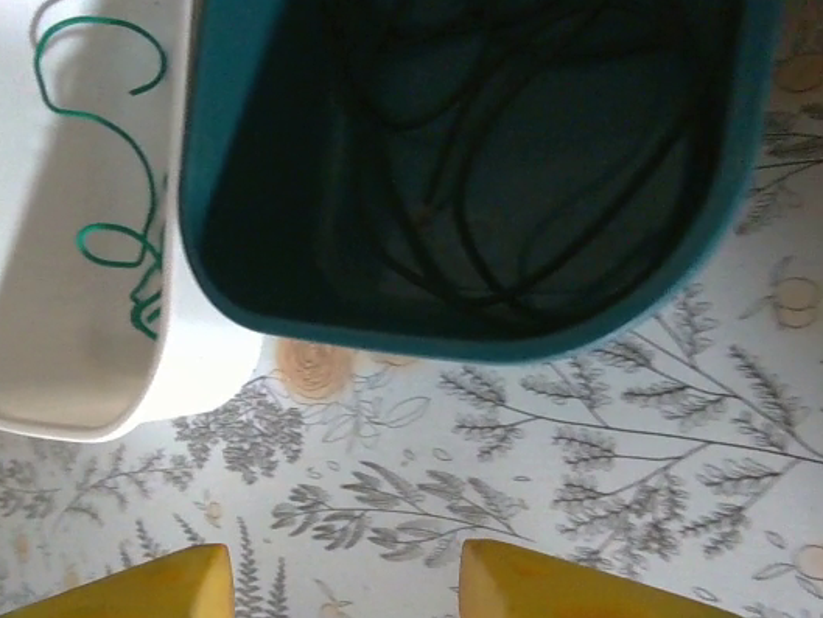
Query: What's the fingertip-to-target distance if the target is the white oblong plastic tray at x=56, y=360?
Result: 27.9 cm.
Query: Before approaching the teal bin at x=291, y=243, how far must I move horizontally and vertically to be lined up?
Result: 1.8 cm to the left, 0.8 cm up.
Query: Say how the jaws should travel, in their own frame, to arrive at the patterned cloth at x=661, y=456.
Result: 9.3 cm to the right, 3.2 cm down, 7.5 cm forward.
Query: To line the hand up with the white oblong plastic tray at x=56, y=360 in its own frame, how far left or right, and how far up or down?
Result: 15.1 cm to the left, 7.4 cm down.
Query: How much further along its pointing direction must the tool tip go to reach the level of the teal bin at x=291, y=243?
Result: 15.9 cm.
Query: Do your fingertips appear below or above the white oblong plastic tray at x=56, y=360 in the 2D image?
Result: Below.
